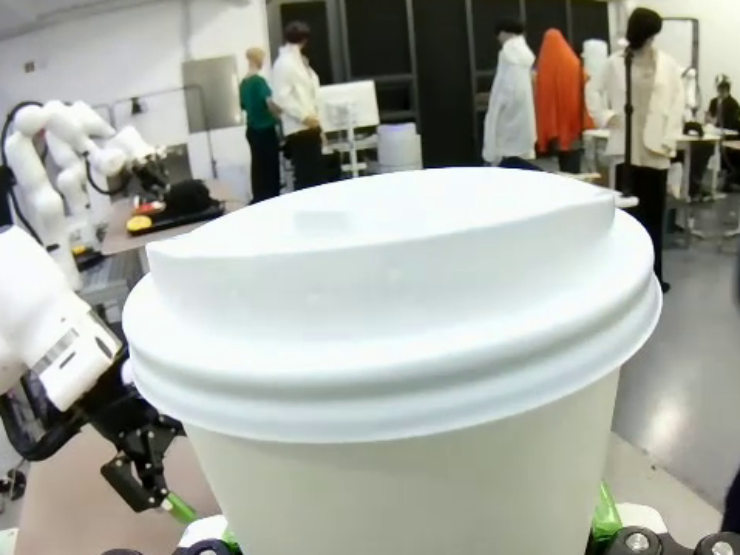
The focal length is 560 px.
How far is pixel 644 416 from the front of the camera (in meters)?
2.16

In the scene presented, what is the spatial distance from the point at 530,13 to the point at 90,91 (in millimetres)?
5226

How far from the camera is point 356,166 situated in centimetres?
499.9

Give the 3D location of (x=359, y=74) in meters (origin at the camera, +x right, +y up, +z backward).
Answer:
(-0.138, 2.276, -6.072)

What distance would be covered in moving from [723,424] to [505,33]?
9.347ft

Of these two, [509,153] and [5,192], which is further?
[509,153]

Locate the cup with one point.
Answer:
(397, 427)

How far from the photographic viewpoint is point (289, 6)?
5748 mm

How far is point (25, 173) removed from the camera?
5.724ft

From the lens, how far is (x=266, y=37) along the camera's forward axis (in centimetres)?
584.5

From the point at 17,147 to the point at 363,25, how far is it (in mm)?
4953

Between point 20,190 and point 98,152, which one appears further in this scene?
point 98,152

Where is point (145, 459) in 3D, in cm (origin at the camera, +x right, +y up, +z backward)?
(-22.1, -17.3, -50.0)

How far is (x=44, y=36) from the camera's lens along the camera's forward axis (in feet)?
16.16

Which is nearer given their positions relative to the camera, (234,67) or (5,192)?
(5,192)

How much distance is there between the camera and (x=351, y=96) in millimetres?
5013

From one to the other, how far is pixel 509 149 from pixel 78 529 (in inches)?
138.98

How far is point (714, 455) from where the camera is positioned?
6.056 feet
